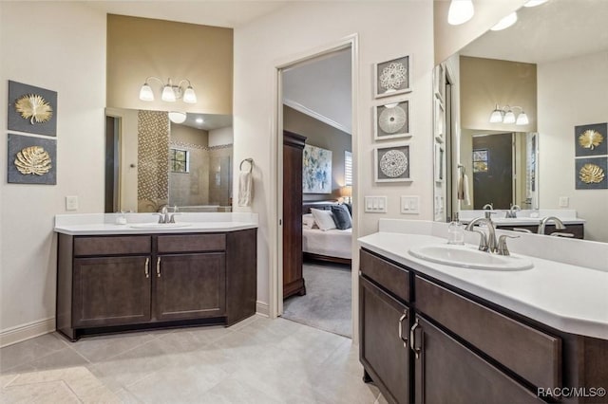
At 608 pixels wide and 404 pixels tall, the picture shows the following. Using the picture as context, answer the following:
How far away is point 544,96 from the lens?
3.97 feet

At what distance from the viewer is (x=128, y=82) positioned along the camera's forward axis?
2.69m

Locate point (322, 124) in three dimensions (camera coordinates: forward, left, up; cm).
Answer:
(570, -38, 157)

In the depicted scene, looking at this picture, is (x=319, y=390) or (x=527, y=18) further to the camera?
(x=319, y=390)

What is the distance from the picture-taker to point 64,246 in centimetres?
223

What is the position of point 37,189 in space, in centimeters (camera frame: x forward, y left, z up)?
(222, 211, 10)

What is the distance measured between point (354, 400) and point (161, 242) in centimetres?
174

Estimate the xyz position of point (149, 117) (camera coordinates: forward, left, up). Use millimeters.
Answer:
(2705, 1489, 820)

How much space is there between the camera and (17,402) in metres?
1.50

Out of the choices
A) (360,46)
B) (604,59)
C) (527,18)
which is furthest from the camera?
(360,46)

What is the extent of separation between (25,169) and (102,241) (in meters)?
0.82

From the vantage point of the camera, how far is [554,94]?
46.3 inches

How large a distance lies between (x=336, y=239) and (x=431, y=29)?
2.95 metres

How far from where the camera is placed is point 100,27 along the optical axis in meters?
2.57

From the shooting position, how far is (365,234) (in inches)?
82.8

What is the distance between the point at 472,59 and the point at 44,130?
311 cm

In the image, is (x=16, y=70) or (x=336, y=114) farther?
(x=336, y=114)

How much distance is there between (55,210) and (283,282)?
82.4 inches

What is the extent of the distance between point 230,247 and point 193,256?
11.7 inches

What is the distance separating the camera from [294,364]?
1.86 meters

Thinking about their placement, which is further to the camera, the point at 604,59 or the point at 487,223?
the point at 487,223

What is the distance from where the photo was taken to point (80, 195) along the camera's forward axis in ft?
8.03

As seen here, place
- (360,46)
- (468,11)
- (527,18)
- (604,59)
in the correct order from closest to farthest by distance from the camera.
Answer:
1. (604,59)
2. (527,18)
3. (468,11)
4. (360,46)
